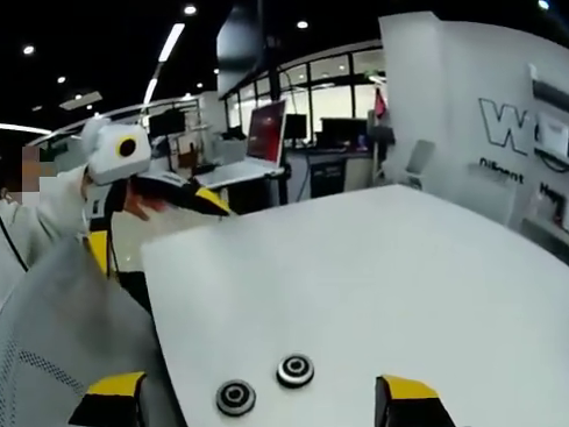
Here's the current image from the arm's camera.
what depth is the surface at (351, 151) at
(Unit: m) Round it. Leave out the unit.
2.26
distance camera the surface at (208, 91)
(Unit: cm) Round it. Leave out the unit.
452
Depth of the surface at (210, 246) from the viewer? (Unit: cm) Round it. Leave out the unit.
55
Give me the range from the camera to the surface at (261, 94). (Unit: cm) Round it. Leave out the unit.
458
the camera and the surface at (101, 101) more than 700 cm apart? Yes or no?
no
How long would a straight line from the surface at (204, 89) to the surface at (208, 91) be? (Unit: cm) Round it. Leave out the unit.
14
